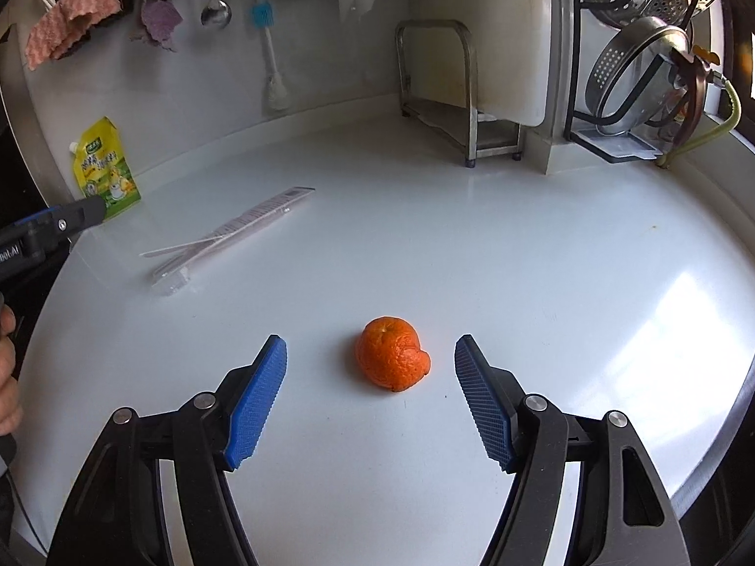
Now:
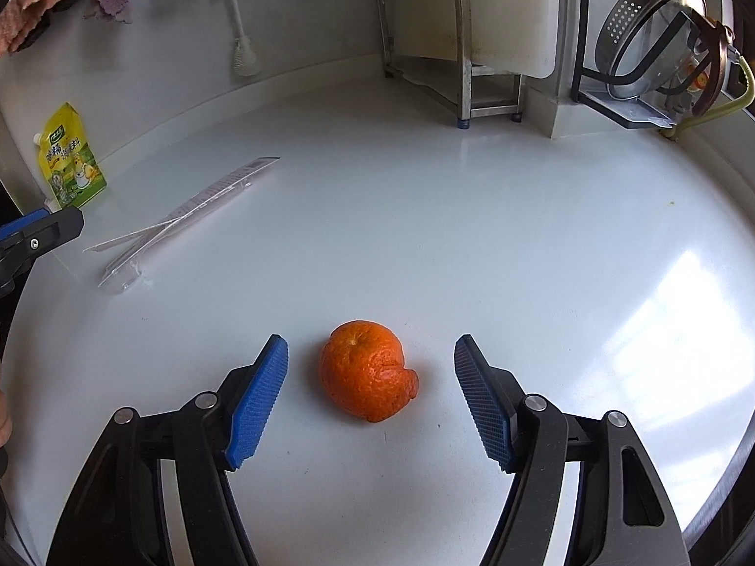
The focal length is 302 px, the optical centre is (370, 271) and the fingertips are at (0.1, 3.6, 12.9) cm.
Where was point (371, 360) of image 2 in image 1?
[397, 341]
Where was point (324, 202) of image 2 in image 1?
[354, 228]
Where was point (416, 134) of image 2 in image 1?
[430, 171]
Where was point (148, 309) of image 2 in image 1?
[200, 310]
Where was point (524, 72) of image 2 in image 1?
[520, 121]
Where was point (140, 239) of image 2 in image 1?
[187, 250]
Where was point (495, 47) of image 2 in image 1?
[497, 98]
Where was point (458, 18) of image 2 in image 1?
[466, 70]
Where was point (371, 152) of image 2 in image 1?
[392, 187]
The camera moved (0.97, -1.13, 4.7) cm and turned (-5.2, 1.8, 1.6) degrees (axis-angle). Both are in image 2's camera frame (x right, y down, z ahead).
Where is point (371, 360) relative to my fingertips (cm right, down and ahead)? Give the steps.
Same point in image 1: (397, 341)
Lens distortion: small
Without the rotation = (397, 341) rotated by (5.2, -1.8, -1.6) degrees = (389, 312)
Shift in y = 312 - 360 = -48 px
Pixels from centre = 312 - 271 = 41 px
Depth = (focal length · move down - pixels from centre · move ahead) / shift = (302 · (-1.13) - 41 · 4.7) / (-48) = (-341.26 - 192.7) / (-48) = -533.96 / (-48) = 11.1 cm
Right of the camera = (x - centre x) · depth / focal length = (371 - 370) · 11.1 / 302 = 0.0 cm
Down from the camera = (y - centre y) · depth / focal length = (360 - 271) · 11.1 / 302 = 3.3 cm
Offset = (right, down, depth) - fingertips = (0.0, 3.3, 11.1) - (0.1, 3.6, 12.9) = (-0.1, -0.3, -1.8) cm
Would closing now pinch that exact spot? yes
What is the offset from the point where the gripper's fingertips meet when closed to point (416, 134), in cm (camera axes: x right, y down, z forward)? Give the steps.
Same point in image 1: (430, 171)
Lens distortion: small
Without the rotation = (430, 171) rotated by (5.2, -1.8, -1.6) degrees = (419, 139)
Shift in y = 139 - 134 = 5 px, too small to triangulate
Depth ≈ 26.1 cm
Right of the camera ≈ 4.3 cm
Down from the camera ≈ -12.8 cm
Offset = (right, down, depth) - fingertips = (4.3, -12.8, 26.1) - (0.1, 3.6, 12.9) = (4.2, -16.4, 13.2) cm
Would closing now pinch that exact spot? no
